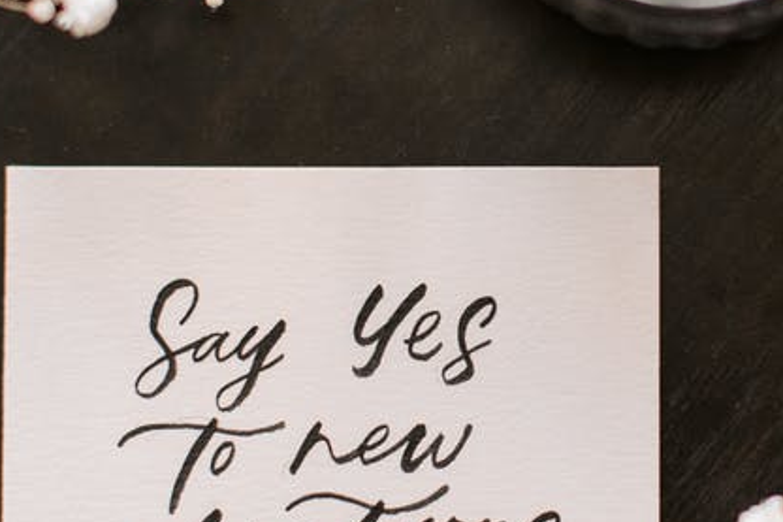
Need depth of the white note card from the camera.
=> 26.0 centimeters
